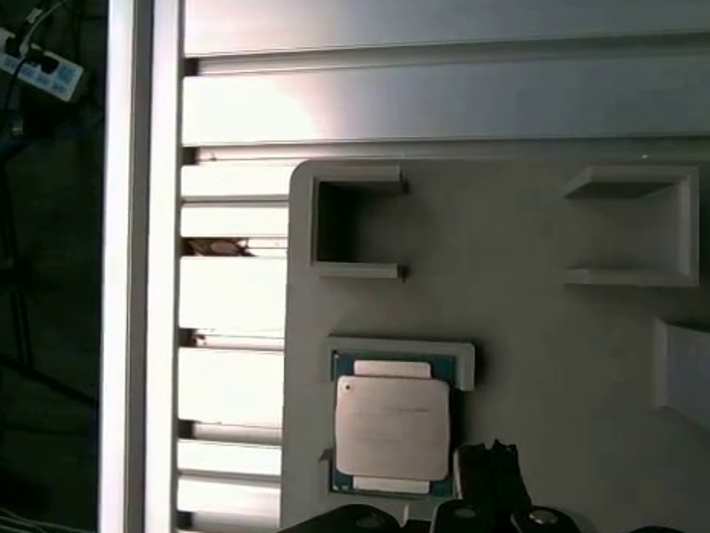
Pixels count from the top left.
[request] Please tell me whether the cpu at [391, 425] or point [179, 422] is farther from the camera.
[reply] Point [179, 422], it's more distant.
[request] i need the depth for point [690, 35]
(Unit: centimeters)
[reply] Somewhere near 23.1 cm.
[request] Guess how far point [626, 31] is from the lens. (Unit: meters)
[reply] Its depth is about 0.234 m.
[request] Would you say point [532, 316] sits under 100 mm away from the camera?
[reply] no
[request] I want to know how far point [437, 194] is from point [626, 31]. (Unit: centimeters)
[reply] Somewhere around 9.5 cm.
